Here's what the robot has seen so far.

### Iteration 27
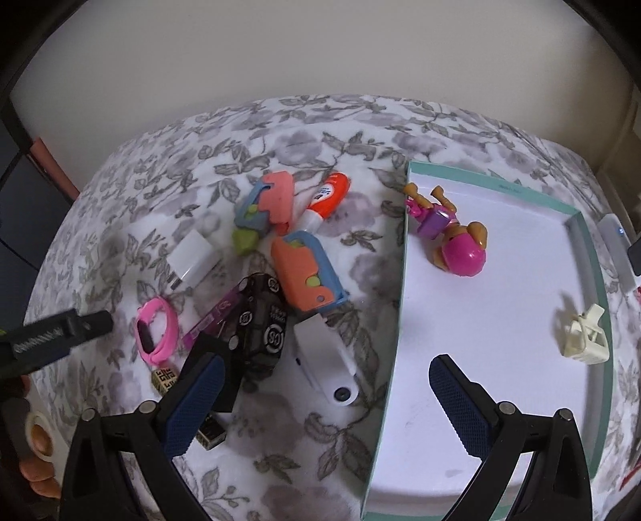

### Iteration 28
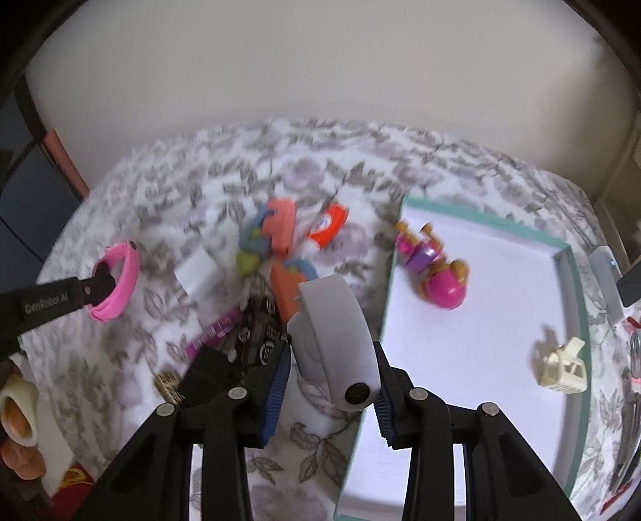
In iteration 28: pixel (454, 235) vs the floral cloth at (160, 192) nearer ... pixel (454, 235)
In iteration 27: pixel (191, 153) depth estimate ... 33.0 centimeters
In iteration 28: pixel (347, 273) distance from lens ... 23.2 centimeters
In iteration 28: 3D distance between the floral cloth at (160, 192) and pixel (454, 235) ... 46.3 centimeters
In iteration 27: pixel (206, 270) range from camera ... 21.2 centimeters
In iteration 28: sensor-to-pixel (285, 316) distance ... 19.6 centimeters
